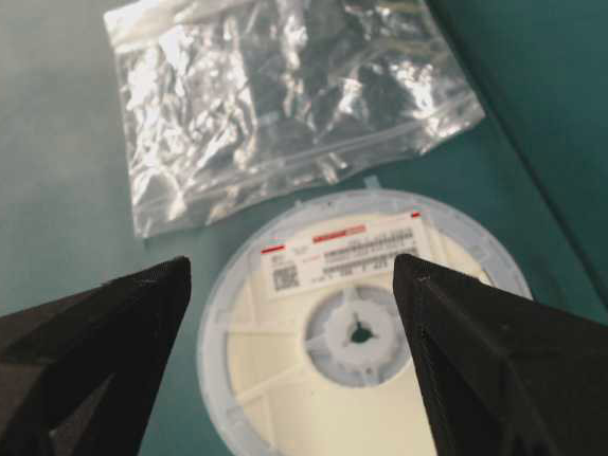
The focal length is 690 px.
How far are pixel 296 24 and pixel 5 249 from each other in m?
0.248

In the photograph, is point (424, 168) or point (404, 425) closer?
point (404, 425)

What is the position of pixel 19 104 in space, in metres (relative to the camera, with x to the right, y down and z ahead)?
(-0.211, -0.092, 0.510)

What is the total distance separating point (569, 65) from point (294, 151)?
17.8 cm

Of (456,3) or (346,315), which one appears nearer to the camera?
(346,315)

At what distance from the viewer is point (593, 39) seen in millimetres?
440

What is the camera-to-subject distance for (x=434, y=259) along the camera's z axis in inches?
14.69

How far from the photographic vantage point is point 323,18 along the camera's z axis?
0.484 meters

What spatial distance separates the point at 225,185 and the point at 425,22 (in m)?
0.174

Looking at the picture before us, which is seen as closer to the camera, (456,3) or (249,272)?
(249,272)

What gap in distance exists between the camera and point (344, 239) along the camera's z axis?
1.281 feet

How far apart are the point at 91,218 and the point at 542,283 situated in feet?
0.904

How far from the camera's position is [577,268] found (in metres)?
0.359

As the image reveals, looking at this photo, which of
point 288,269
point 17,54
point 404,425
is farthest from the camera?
point 17,54

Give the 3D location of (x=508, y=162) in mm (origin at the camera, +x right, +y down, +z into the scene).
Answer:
(118, -38, 401)

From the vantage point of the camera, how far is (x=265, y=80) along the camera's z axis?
467mm

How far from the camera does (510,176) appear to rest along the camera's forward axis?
0.396 meters

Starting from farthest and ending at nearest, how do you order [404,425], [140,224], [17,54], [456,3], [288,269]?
1. [17,54]
2. [456,3]
3. [140,224]
4. [288,269]
5. [404,425]

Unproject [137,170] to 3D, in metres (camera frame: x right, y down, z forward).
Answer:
(-0.110, -0.038, 0.453)

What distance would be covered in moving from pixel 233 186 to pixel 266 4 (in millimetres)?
154

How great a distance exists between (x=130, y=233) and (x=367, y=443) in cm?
19.8

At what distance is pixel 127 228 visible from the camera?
0.431m

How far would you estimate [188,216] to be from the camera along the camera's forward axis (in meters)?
0.426
